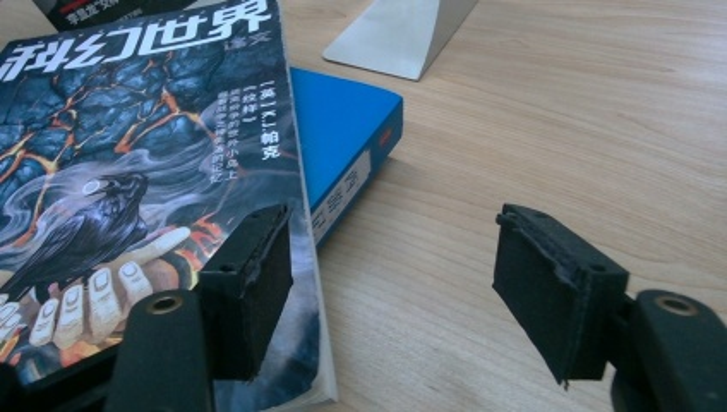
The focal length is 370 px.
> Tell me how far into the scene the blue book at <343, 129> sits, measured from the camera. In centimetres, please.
about 17.4 centimetres
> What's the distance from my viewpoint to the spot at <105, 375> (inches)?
about 2.4 inches
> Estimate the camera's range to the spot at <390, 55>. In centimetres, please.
about 28.1 centimetres
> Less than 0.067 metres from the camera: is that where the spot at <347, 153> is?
no
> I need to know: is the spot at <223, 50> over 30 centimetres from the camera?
no
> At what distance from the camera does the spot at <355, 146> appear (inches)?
about 6.6 inches
